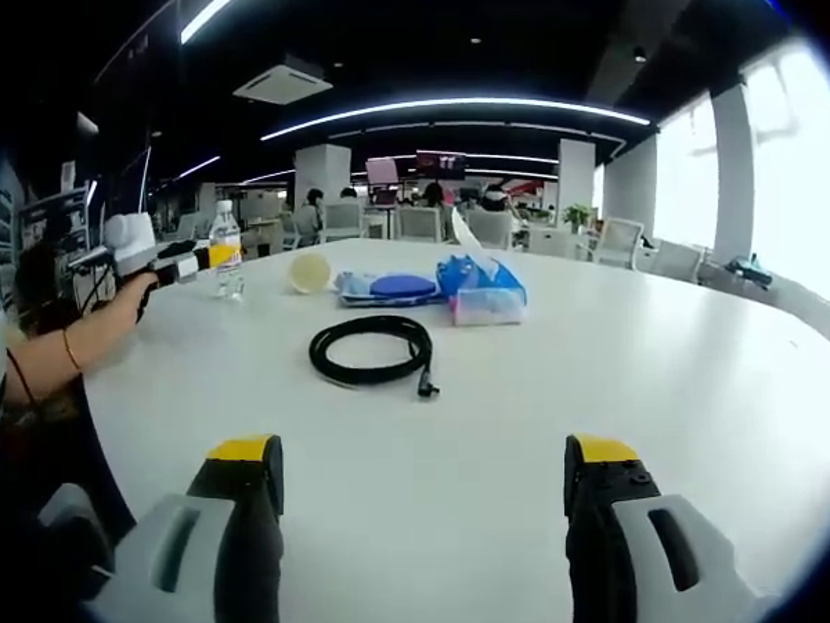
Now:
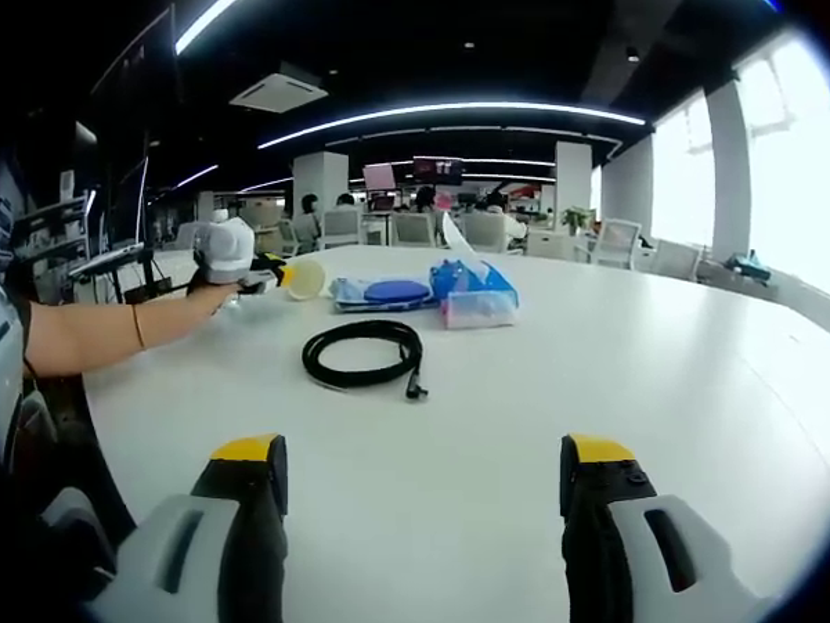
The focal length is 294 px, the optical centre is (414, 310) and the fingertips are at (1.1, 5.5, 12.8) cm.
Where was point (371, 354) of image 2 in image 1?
[380, 350]
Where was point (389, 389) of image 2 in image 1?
[399, 387]
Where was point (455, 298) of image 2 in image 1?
[464, 294]
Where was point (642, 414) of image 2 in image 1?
[648, 415]
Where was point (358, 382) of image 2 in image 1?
[368, 379]
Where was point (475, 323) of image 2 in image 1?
[483, 320]
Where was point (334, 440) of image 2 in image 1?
[343, 439]
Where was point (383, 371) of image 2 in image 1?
[393, 368]
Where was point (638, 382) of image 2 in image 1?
[639, 382]
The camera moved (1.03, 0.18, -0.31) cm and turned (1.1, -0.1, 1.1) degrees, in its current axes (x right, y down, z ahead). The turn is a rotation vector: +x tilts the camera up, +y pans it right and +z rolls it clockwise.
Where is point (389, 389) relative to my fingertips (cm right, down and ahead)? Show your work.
Same point in image 1: (399, 387)
Lens distortion: small
Without the rotation = (399, 387) rotated by (-1.1, 0.1, -1.1) degrees = (401, 393)
Disparity in x = 401 - 389 = 12 px
Pixels from centre = 401 - 414 = -13 px
Depth = (focal length * move right - pixels from centre * move ahead) / disparity = (294 * 1.03 - (-13) * (-0.31)) / 12 = (302.82 - 4.03) / 12 = 298.79 / 12 = 24.9 cm
Right of the camera: about -2.2 cm
Down from the camera: about 6.9 cm
From the fingertips = (right, down, depth) - fingertips = (-2.2, 6.9, 24.9) - (1.1, 5.5, 12.8) = (-3.3, 1.4, 12.1) cm
If I closed now, would that point be between the fingertips? no
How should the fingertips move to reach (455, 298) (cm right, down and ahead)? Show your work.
Same point in image 1: (464, 294)
Lens distortion: small
Without the rotation = (464, 294) rotated by (-1.1, 0.1, -1.1) degrees = (464, 299)
Disparity in x = 464 - 455 = 9 px, too small to triangulate
Depth: about 36.3 cm
Right of the camera = (x - centre x) * depth / focal length = (455 - 414) * 36.3 / 294 = 5.1 cm
Down from the camera = (y - centre y) * depth / focal length = (298 - 310) * 36.3 / 294 = -1.5 cm
From the fingertips = (right, down, depth) - fingertips = (5.1, -1.5, 36.3) - (1.1, 5.5, 12.8) = (4.0, -7.0, 23.5) cm
If I closed now, would that point be between the fingertips? no
